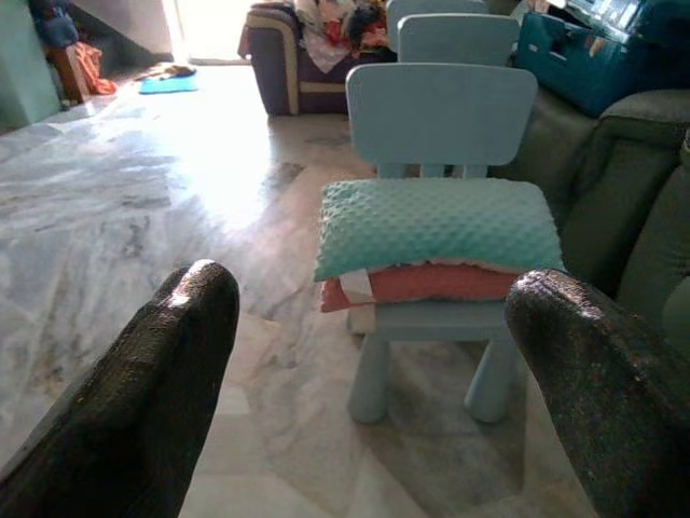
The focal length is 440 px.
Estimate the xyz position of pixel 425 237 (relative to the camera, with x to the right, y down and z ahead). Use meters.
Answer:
(0.129, -0.030, 0.725)

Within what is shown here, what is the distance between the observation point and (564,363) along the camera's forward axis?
0.265 feet

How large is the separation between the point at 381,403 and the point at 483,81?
68.5 cm

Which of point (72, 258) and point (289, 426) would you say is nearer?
point (289, 426)

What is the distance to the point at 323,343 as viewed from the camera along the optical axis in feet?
3.63

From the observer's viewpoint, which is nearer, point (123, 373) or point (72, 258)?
point (123, 373)

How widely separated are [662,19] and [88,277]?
63.65 inches

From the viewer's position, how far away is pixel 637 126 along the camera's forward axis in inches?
36.15

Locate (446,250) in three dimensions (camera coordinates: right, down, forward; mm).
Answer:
(165, -8, 725)

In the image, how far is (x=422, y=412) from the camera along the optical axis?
37.79 inches

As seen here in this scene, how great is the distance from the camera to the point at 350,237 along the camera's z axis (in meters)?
0.74

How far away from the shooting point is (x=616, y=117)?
966 millimetres

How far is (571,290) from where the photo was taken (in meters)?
0.08

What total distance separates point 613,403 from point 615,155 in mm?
1148

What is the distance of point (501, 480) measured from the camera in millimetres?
851

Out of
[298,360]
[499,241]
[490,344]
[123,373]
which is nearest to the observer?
[123,373]

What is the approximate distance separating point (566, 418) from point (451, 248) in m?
0.66

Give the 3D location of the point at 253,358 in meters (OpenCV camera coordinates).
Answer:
(-0.232, 0.253, 1.065)

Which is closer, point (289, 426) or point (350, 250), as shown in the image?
point (350, 250)

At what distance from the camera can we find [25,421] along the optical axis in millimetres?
920

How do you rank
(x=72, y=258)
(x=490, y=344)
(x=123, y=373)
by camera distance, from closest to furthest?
(x=123, y=373)
(x=490, y=344)
(x=72, y=258)

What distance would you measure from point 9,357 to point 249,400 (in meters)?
0.61

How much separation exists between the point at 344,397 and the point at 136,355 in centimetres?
97.0
